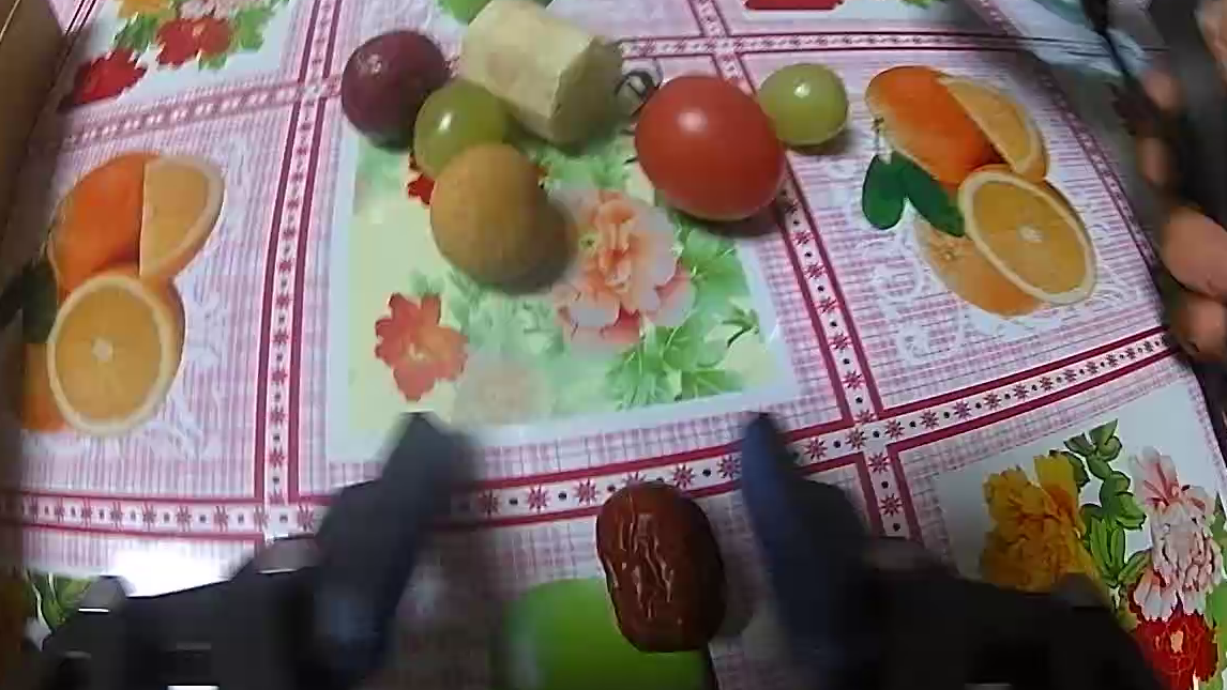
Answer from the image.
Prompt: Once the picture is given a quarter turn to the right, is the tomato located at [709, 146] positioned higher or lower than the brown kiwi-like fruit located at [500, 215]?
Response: lower

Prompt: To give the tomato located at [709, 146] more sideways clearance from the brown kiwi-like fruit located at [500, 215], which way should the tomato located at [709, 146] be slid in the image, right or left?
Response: right

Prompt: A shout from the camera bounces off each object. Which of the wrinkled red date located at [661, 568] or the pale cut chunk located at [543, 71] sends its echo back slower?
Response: the pale cut chunk

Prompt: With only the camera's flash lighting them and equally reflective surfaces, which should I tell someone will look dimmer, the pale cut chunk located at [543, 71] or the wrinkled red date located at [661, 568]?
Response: the pale cut chunk

